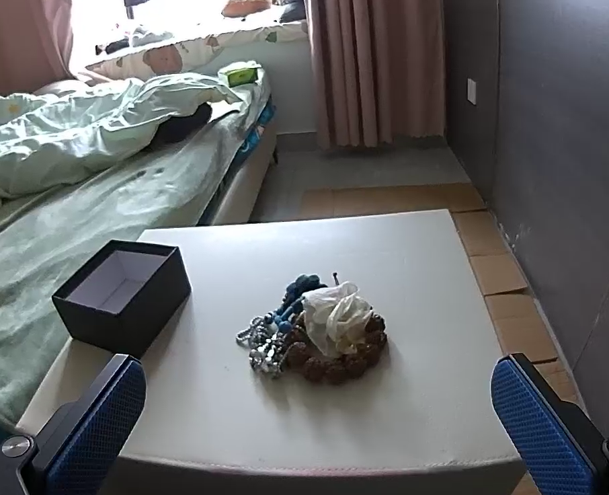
### Find the real distance, not the image one, between the white low table at pixel (378, 422) and the surface at (545, 479).
Straight line: 23.1 cm.

### Estimate the camera's range to the white low table at pixel (378, 422).
The camera is 28.7 cm from the white low table at pixel (378, 422).

### How far into the scene is the surface at (580, 144), counting from the camera?
I'd say 68.5 cm.

### In terms of distance from the camera, does the surface at (599, 131) exceed the surface at (146, 307)? Return a boolean.
true

### Given the surface at (226, 35) and the surface at (436, 461), return the one closer to the camera.
The surface at (436, 461) is closer to the camera.

